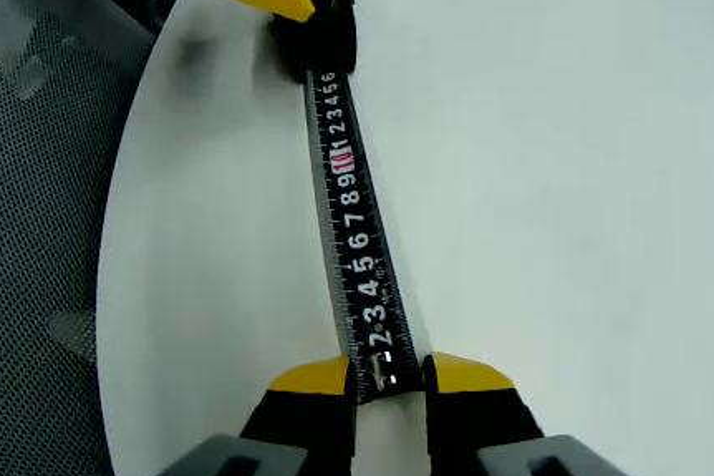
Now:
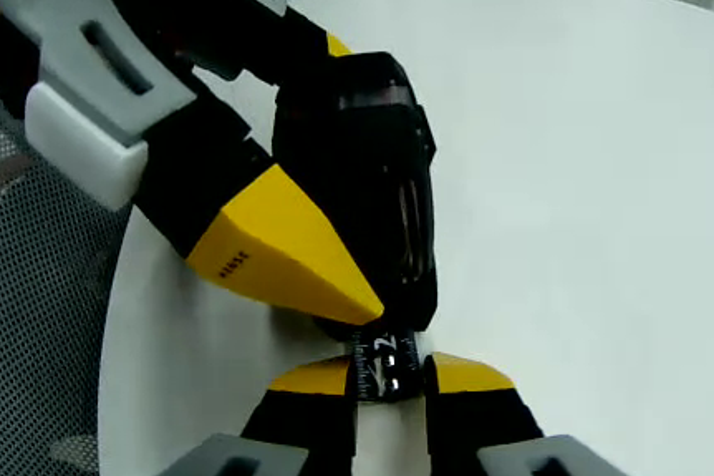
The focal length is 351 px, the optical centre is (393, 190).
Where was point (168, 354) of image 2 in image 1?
[175, 120]
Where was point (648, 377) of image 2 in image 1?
[528, 110]
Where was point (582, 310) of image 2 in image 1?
[467, 66]
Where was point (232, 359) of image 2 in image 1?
[223, 108]
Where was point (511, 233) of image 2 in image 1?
[416, 28]
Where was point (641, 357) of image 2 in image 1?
[520, 96]
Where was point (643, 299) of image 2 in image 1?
[521, 66]
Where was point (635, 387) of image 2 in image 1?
[516, 113]
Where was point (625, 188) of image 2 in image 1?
[512, 12]
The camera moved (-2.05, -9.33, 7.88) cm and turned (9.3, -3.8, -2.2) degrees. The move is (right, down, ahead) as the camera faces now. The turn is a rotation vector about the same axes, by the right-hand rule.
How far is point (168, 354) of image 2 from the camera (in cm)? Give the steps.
In image 1: (175, 120)
Lens distortion: too large to triangulate
Estimated depth ≈ 12.5 cm
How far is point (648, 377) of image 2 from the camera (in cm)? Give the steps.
In image 1: (528, 110)
Lens distortion: too large to triangulate
Estimated depth ≈ 10.5 cm
